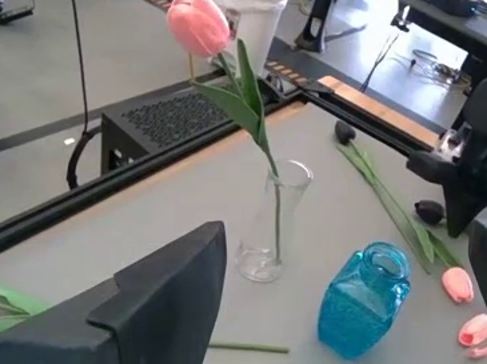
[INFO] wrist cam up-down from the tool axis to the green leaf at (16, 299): Down by 182 mm
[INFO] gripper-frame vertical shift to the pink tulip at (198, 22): Up by 51 mm
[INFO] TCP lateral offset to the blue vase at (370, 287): Right by 47 mm
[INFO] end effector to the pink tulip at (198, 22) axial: 200 mm
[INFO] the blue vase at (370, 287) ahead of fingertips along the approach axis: 236 mm
